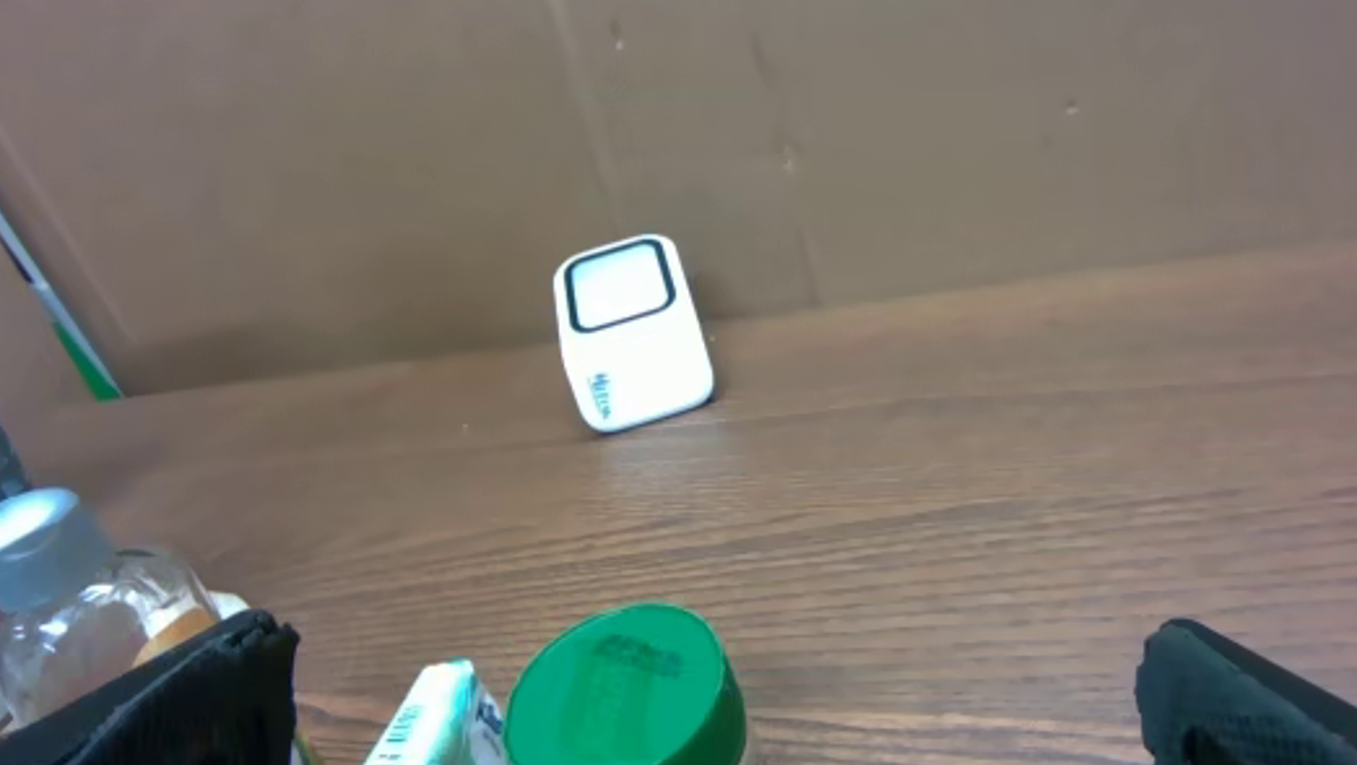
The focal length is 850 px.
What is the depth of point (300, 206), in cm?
76.3
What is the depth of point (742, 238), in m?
0.647
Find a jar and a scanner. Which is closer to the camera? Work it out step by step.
Jar: pixel (630, 714), depth ≈ 22.8 cm
Scanner: pixel (633, 334), depth ≈ 53.7 cm
Comparison: 22.8 < 53.7
Closer: jar
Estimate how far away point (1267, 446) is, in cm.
38.4
